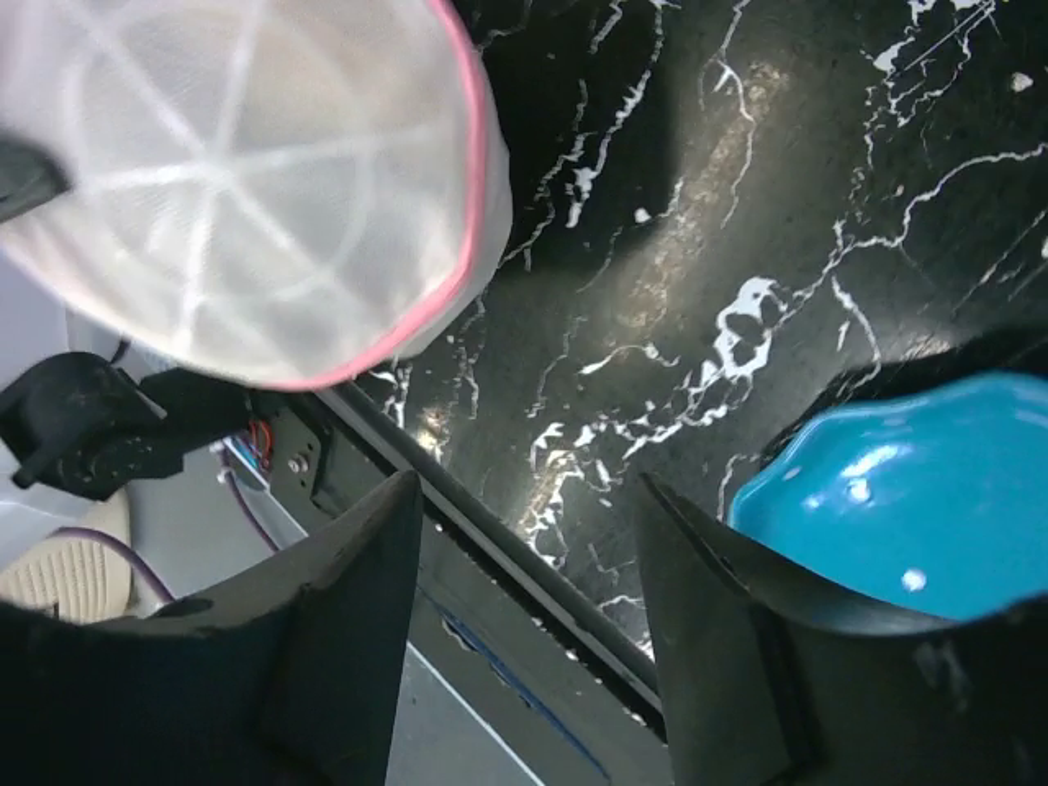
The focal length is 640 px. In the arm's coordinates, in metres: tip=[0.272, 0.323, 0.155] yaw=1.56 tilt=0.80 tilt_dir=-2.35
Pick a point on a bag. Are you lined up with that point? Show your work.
Bag: at (285, 212)
Where the gripper would land if lowered vertically: (739, 348)
Gap right in the image ≈ -0.099 m
Gap up in the image ≈ 0.057 m
Image right, in the arm's axes = (cos(yaw), sin(yaw)) = (cos(1.56), sin(1.56)) = (0.011, 1.000)
Image up, in the arm's axes = (-sin(yaw), cos(yaw)) = (-1.000, 0.011)
Move = gap right × image right + gap up × image up = -0.099 × (0.011, 1.000) + 0.057 × (-1.000, 0.011) = (-0.058, -0.098) m
New position = tip + move = (0.272, 0.323) + (-0.058, -0.098) = (0.214, 0.225) m
Distance to move = √((-0.058)² + (-0.098)²) = 0.114 m
Lined up (within 0.02 m)? 0.114 ≥ 0.02, so no
